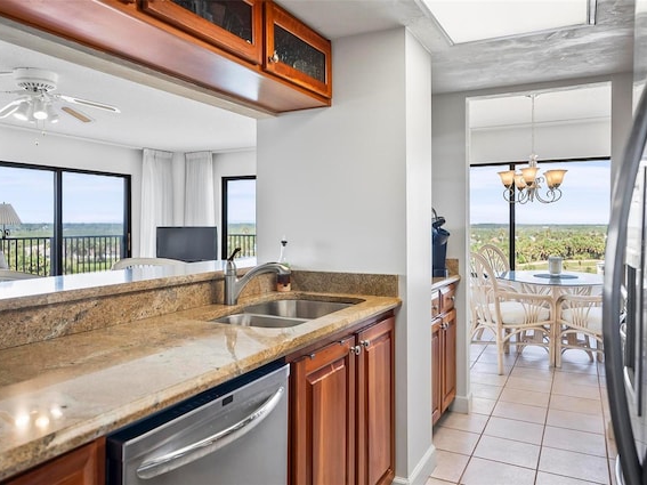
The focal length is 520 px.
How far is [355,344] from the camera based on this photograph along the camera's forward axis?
6.92 ft

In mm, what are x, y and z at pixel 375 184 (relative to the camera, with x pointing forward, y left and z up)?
(2543, -256, 285)

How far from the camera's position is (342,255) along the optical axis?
2.65 meters

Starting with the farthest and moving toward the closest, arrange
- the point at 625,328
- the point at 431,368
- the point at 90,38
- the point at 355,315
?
1. the point at 431,368
2. the point at 355,315
3. the point at 90,38
4. the point at 625,328

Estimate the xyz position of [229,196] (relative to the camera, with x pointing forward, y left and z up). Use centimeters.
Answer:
(834, 151, 74)

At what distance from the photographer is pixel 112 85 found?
4.30 m

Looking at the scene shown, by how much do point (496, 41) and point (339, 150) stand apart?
1.01 m

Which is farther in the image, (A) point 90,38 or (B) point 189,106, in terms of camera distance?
(B) point 189,106

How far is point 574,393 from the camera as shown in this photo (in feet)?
13.2

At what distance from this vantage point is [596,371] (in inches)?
183

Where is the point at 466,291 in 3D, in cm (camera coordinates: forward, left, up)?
(361, -99, -34)

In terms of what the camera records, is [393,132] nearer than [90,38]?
No

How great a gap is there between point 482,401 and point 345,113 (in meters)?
2.45

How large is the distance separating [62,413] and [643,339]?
1096 mm

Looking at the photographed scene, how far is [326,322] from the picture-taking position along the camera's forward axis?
75.5 inches

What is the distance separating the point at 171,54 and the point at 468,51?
5.72 ft

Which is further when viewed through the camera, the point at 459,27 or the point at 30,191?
the point at 30,191

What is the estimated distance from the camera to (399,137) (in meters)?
2.49

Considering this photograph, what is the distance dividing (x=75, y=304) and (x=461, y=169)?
273 cm

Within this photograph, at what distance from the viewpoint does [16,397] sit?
3.49 feet

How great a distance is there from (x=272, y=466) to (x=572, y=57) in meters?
2.75

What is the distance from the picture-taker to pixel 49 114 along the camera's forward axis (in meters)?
4.41

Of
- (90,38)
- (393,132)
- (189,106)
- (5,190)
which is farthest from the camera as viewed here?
(5,190)
